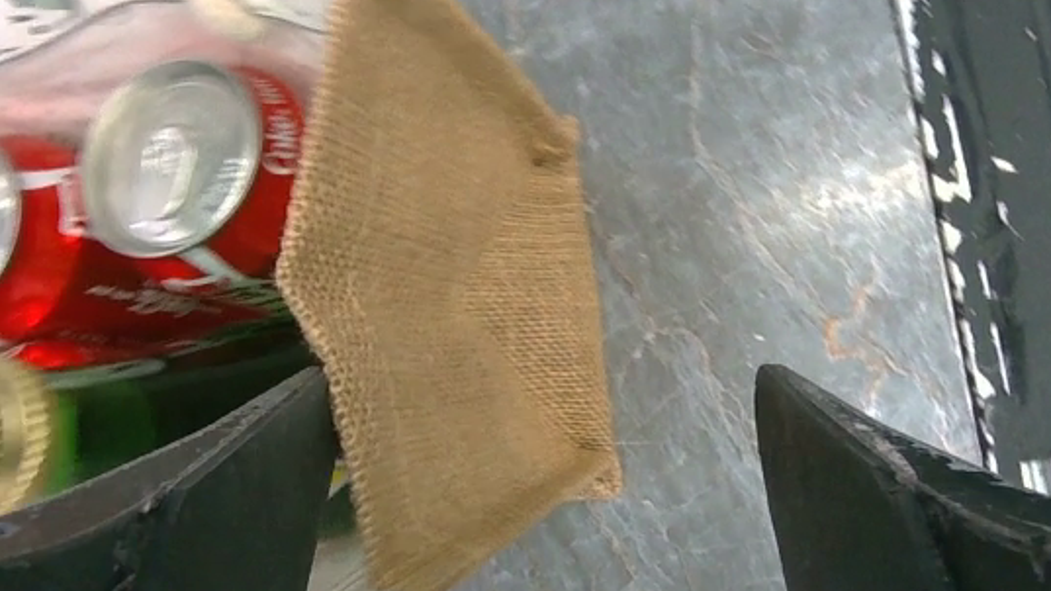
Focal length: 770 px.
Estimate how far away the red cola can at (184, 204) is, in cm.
20.3
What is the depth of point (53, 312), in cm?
21.9
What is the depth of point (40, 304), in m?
0.215
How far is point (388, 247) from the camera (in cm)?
17.0
